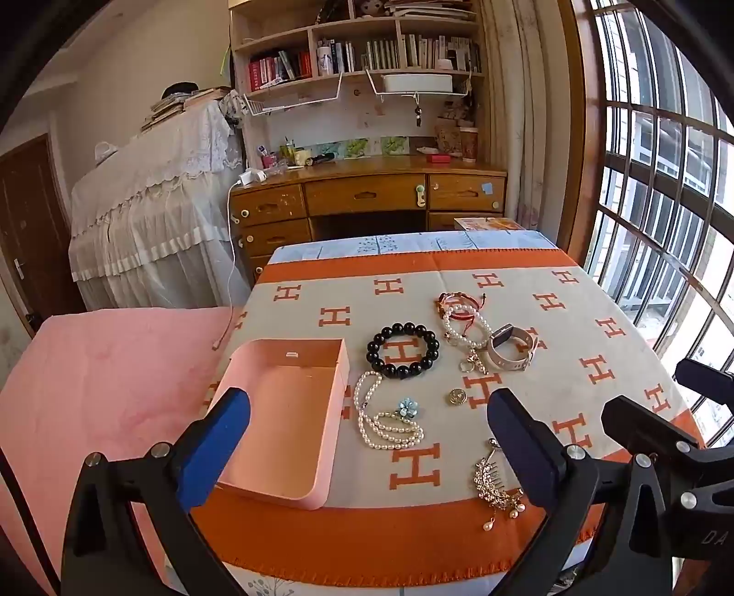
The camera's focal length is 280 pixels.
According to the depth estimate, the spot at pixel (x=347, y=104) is 1239 millimetres from the camera.
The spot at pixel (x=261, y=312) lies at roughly 443 millimetres from the camera.
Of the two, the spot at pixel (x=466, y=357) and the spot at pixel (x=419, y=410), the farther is the spot at pixel (x=466, y=357).
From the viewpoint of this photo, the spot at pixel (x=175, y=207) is 1002 millimetres away.
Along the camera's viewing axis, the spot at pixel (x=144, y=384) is 490 millimetres out.
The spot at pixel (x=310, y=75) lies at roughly 968 millimetres from the camera.
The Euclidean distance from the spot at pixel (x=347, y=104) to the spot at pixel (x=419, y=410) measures 1569 millimetres.
